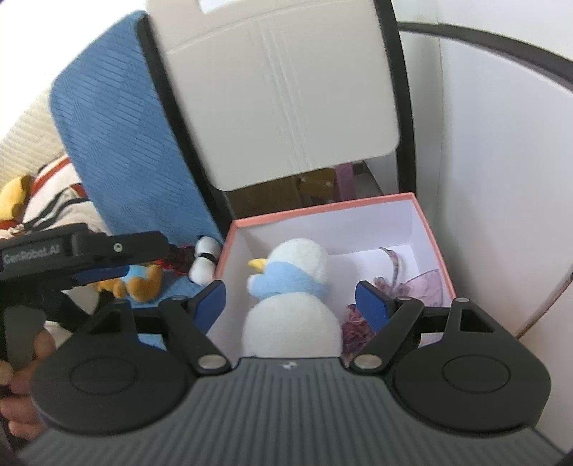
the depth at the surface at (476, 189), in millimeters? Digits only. 346
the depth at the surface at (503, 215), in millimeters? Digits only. 279
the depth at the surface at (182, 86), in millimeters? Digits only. 289
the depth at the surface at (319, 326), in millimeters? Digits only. 271
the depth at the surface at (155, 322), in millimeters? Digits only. 78
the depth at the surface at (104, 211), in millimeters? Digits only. 490
